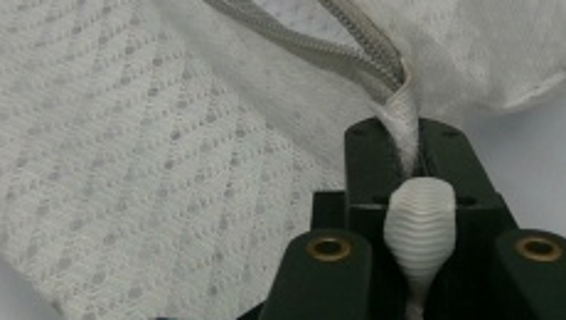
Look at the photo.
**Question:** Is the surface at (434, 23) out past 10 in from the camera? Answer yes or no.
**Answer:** No.

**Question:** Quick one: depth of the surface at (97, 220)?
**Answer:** Approx. 5.1 in.

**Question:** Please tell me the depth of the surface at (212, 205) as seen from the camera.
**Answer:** Approx. 5.3 in.

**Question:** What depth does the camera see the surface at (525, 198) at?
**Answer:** Approx. 6.0 in.

